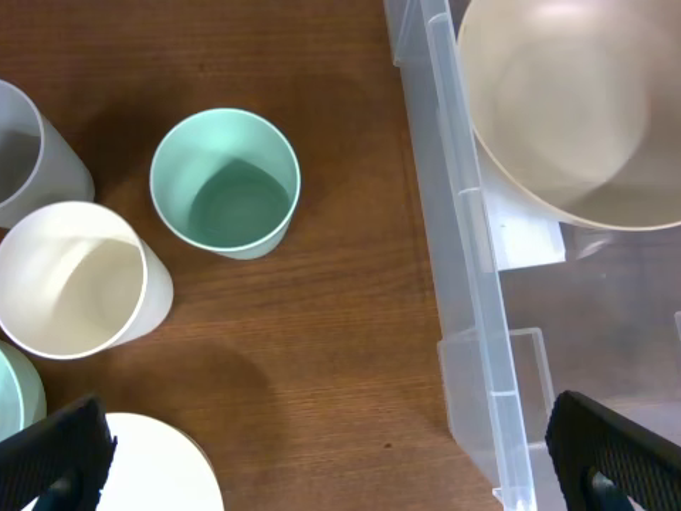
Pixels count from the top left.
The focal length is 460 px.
Prompt: If the green cup at (224, 168) and the white cup at (80, 276) exchange spots in this image, where does the green cup at (224, 168) sit relative to the white cup at (80, 276), right or left?
Response: left

Prompt: Would it be wrong to say the white cup at (80, 276) is in the left half of the picture?
Response: no

